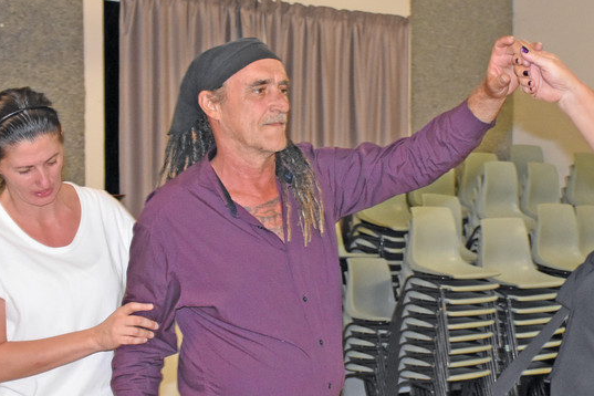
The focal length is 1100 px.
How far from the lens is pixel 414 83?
846 cm

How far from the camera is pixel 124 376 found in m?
2.25

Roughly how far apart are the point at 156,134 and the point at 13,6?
111cm

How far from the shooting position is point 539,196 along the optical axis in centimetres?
829

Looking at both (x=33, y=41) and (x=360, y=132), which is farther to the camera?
(x=360, y=132)

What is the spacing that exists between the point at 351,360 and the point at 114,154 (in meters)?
1.98

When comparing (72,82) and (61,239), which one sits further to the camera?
(72,82)

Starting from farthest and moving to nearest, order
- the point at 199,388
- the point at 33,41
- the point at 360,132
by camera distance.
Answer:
the point at 360,132, the point at 33,41, the point at 199,388

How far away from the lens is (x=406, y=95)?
8211 millimetres

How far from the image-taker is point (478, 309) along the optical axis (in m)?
6.75

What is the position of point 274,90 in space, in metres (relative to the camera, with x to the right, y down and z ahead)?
(-0.05, -0.23, 2.33)

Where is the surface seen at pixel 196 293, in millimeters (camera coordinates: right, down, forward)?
(-204, 194, 2235)

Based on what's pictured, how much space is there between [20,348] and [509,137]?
7.41 metres

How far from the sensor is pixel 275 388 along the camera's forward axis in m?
2.16

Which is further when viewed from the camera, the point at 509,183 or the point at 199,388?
the point at 509,183

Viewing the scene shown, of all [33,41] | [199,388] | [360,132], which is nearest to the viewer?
[199,388]

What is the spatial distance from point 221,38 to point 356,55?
1166mm

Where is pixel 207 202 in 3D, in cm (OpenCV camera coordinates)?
(-18, 1, 229)

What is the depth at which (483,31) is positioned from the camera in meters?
9.01

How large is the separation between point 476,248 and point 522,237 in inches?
16.8

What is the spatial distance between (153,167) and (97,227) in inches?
170

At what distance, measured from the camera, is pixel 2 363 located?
2.25 meters

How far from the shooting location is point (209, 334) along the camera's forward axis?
7.29ft
